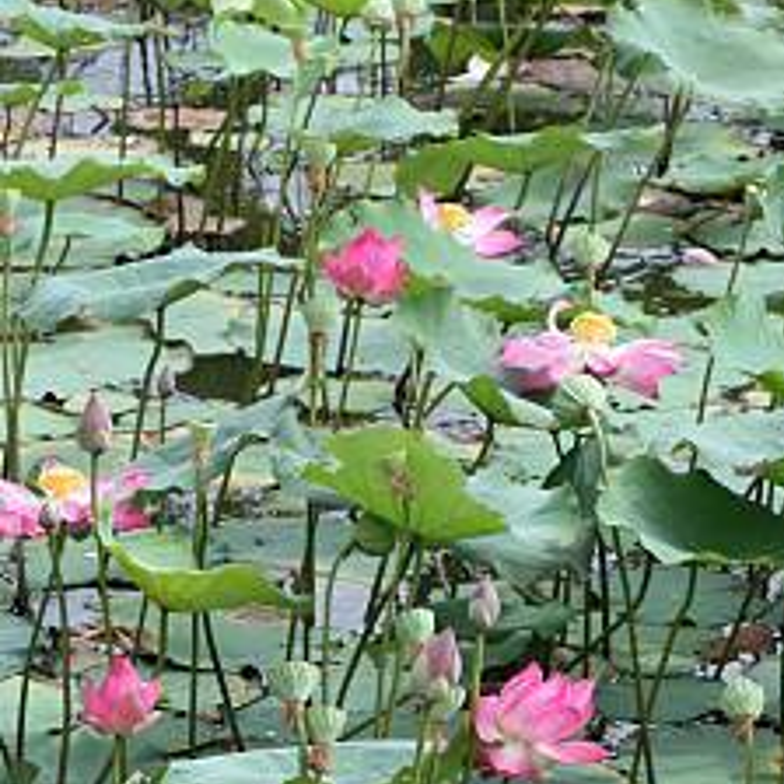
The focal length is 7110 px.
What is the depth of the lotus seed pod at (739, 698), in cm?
657.3
